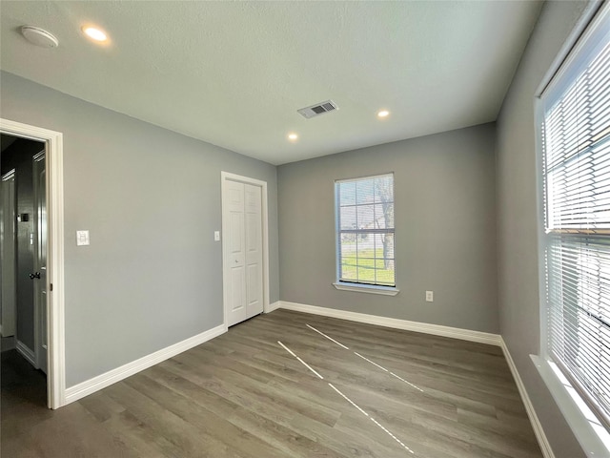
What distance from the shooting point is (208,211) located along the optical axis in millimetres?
3154

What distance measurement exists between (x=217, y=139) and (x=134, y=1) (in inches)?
73.7

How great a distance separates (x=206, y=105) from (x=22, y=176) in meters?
2.43

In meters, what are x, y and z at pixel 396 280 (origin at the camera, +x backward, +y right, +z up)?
(-3.32, 1.25, -0.70)

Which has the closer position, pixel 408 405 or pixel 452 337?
pixel 408 405

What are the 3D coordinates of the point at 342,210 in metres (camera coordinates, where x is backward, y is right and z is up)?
(-3.81, 0.59, 0.29)

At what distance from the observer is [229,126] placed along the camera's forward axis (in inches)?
106

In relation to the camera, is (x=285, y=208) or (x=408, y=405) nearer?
(x=408, y=405)

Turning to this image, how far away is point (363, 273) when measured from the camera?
363 cm

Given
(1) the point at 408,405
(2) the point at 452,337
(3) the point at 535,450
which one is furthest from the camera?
(2) the point at 452,337

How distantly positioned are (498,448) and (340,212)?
292 centimetres

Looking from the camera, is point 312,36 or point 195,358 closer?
point 312,36

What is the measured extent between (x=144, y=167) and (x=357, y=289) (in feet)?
10.1

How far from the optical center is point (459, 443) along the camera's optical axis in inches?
59.1

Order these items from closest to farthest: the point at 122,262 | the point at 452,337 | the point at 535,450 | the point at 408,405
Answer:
the point at 535,450
the point at 408,405
the point at 122,262
the point at 452,337

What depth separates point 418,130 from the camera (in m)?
2.94

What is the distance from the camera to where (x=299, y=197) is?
4.12 m

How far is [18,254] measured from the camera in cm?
295

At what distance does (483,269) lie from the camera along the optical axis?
2811 millimetres

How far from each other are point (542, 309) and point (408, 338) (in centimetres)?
179

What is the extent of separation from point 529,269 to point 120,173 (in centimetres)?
347

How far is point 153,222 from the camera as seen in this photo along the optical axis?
2596 millimetres

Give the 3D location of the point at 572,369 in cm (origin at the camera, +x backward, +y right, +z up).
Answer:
(-117, 129, -68)
